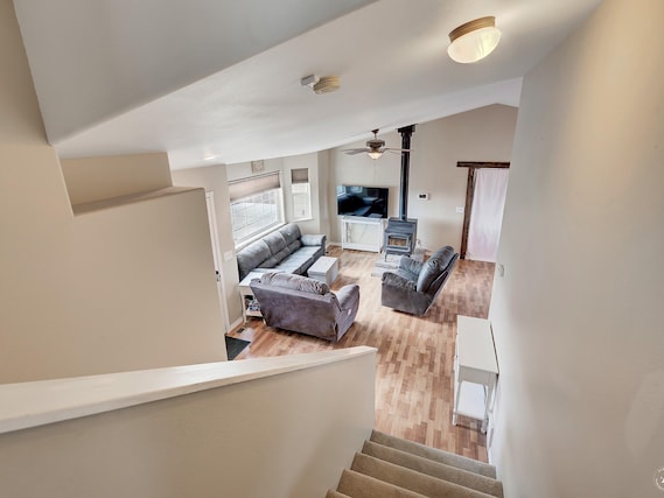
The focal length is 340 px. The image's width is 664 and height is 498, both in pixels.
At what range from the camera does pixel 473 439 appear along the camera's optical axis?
3.51 m

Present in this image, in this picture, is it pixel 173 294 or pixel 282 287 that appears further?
pixel 282 287

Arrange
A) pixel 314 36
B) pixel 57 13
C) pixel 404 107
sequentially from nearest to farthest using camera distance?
pixel 314 36 < pixel 57 13 < pixel 404 107

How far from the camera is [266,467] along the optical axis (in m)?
1.17

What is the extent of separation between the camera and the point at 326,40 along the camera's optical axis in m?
0.94

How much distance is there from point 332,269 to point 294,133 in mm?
3970

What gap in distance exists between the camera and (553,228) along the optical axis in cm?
182

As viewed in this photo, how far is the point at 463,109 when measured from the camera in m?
5.48

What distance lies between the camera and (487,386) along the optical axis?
10.5 feet

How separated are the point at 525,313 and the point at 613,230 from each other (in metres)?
1.19

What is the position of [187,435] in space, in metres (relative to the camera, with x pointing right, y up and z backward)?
(-0.34, -0.43, -0.78)

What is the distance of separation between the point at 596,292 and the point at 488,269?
6.58 meters

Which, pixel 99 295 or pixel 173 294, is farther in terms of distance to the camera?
pixel 173 294

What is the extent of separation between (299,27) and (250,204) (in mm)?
6080

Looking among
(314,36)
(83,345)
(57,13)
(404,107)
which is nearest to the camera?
(314,36)

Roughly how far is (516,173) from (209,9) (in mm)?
2831

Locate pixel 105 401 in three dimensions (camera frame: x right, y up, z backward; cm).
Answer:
(-39, -27, -58)

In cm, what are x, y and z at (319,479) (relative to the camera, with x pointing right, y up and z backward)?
(-7, -121, -179)

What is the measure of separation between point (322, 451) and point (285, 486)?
1.63 feet

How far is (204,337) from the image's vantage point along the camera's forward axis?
2.34 m

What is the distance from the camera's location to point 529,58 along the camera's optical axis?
2294mm

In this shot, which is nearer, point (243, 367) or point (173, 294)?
point (243, 367)

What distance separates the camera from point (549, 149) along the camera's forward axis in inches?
80.4
